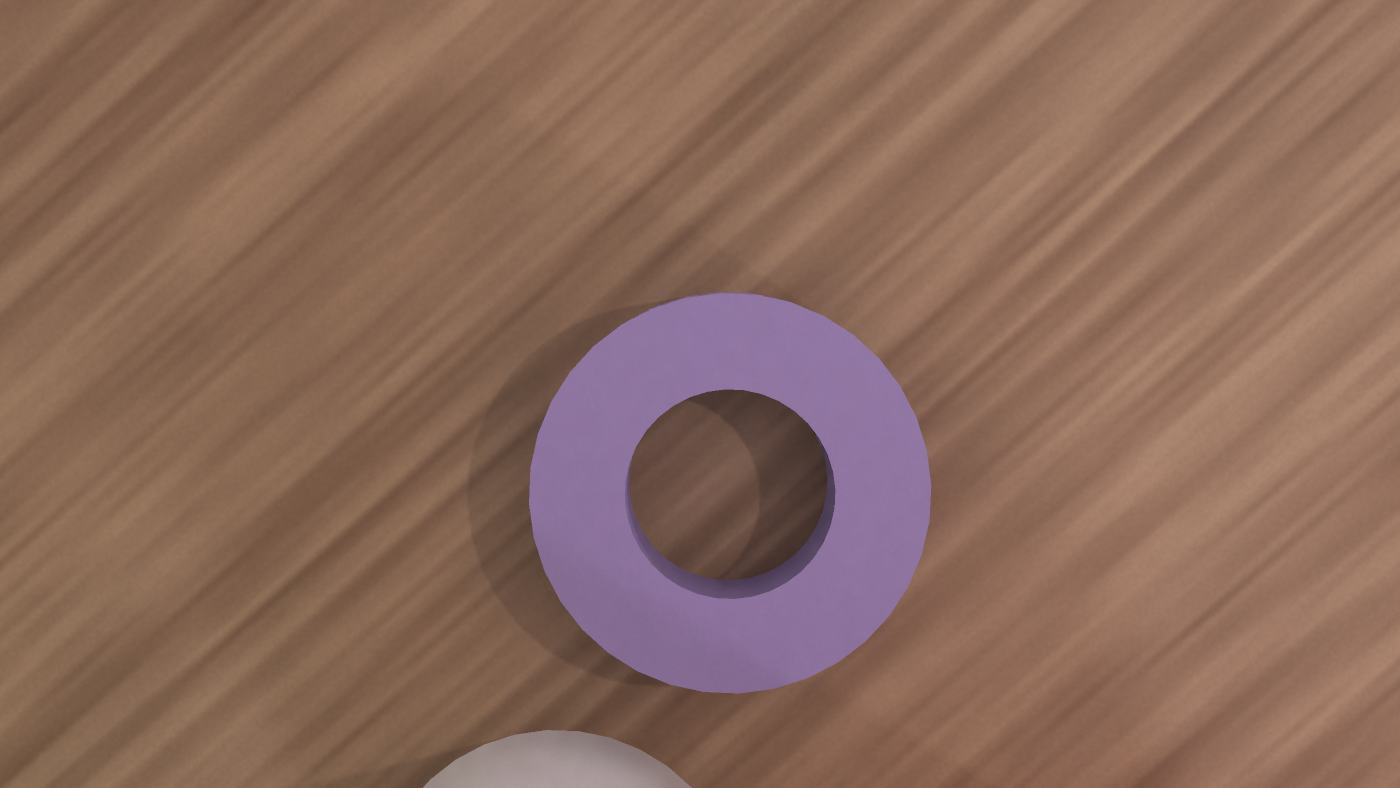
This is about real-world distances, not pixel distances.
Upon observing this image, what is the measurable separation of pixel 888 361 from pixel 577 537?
0.059 m

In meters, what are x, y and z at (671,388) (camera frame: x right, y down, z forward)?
(-0.004, -0.001, 0.308)

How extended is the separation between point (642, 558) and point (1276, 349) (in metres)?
0.108

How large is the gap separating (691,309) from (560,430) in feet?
0.089

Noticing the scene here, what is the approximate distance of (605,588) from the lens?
0.310 metres

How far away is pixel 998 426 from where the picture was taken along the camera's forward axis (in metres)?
0.327

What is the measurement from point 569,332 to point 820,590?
58 millimetres

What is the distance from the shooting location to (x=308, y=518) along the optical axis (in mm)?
328

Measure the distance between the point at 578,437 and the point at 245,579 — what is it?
6.3cm

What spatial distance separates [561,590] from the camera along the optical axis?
31.0cm

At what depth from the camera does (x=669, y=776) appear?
32.5cm

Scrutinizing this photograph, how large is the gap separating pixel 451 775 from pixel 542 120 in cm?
10.4

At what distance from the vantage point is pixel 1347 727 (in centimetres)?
33.0

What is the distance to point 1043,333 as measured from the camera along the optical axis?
32.6 cm

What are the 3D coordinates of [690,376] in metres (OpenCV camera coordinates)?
(-0.001, -0.003, 0.308)

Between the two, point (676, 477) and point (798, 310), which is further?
point (676, 477)

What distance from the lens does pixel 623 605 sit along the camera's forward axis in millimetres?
310

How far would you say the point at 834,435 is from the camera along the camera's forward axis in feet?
1.012

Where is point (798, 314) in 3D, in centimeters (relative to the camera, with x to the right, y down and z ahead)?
(1.5, -1.2, 30.7)
